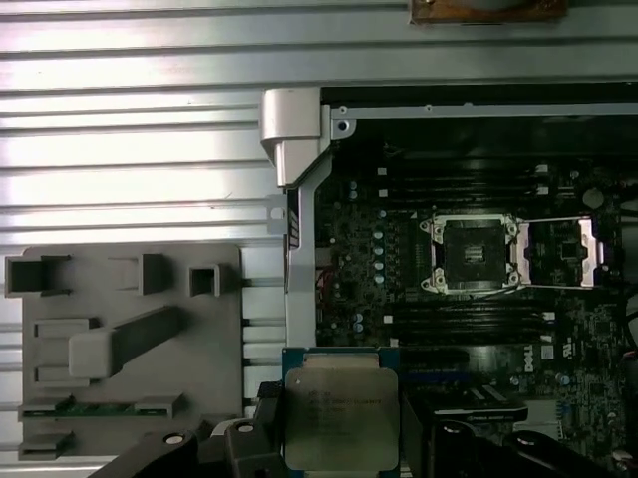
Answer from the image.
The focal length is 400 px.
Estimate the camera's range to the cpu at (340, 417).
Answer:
14.8 cm
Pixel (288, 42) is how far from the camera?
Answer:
40.2 cm
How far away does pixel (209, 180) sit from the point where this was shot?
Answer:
39.9 cm
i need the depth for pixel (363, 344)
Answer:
37.2 cm
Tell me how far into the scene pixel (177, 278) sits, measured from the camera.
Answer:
39.2 cm
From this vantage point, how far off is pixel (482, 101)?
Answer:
22.7 cm
